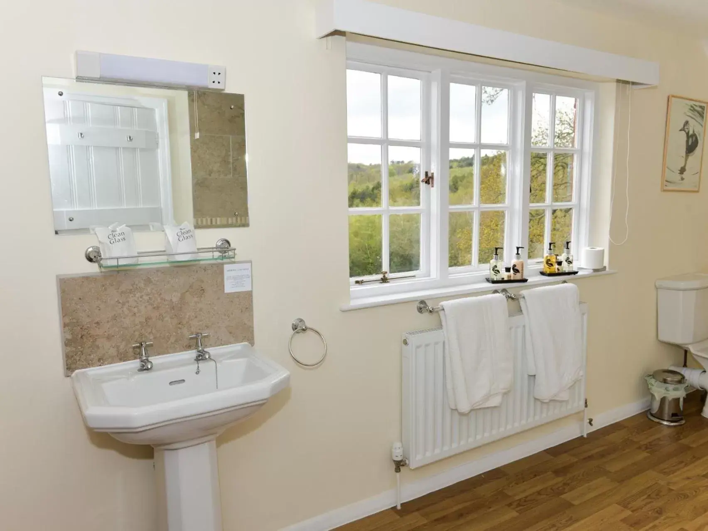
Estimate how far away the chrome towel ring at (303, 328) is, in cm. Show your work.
Endpoints: (303, 319), (303, 367)
Physical size ≈ 18.8 cm
Apparent size = 367 − 319 = 48 px
Focal length ≈ 540 px
Distance = focal length × physical size ÷ apparent size = 540 × 18.8 ÷ 48 = 211.5 cm
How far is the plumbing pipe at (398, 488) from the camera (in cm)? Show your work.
Endpoints: (398, 472), (398, 509)
Physical size ≈ 16.7 cm
Apparent size = 509 − 472 = 37 px
Distance = focal length × physical size ÷ apparent size = 540 × 16.7 ÷ 37 = 243.7 cm
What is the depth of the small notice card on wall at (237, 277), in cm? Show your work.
Endpoints: (237, 263), (237, 292)
Physical size ≈ 10.7 cm
Apparent size = 292 − 263 = 29 px
Distance = focal length × physical size ÷ apparent size = 540 × 10.7 ÷ 29 = 199.2 cm
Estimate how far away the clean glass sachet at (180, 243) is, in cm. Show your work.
Endpoints: (183, 222), (188, 260)
Physical size ≈ 12.6 cm
Apparent size = √((188 − 183)² + (260 − 222)²) = 38 px
Distance = focal length × physical size ÷ apparent size = 540 × 12.6 ÷ 38 = 179.1 cm
